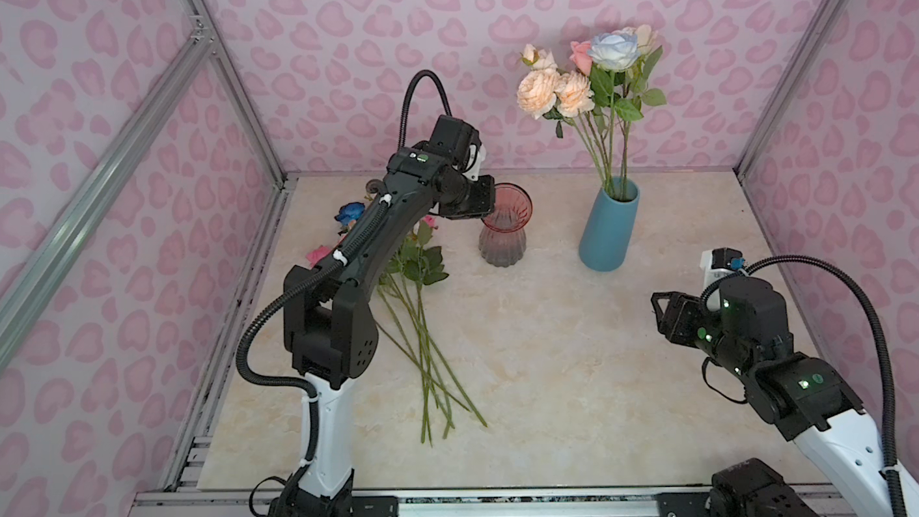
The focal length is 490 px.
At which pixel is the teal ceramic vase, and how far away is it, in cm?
(604, 246), 103.4 cm
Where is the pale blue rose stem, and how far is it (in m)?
(614, 53), 0.732 m
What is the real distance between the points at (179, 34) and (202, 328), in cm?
56.1
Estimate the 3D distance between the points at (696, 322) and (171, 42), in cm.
98.8
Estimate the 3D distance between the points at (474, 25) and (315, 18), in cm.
31.1
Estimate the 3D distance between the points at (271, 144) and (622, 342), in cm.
93.1
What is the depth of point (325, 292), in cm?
57.0
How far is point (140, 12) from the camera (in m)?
0.799
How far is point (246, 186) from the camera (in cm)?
114.0
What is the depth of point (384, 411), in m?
0.865
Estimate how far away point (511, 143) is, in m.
1.220
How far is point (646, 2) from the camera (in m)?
0.945
